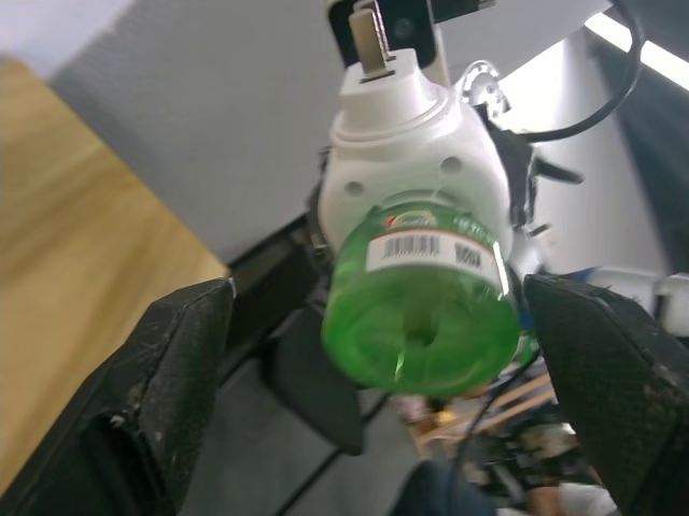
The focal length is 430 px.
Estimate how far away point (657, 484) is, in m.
0.06
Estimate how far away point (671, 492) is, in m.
0.07
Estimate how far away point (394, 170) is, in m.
0.11
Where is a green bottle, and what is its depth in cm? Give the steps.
Position in the image: (422, 321)
Edge pixels: (408, 393), (446, 206)
Apparent size = sqrt((446 - 408)**2 + (393 - 206)**2) = 191 px
True size ~ 4.6 cm
Distance = focal length * true size / apparent size = 430 * 4.6 / 191 = 10.4 cm
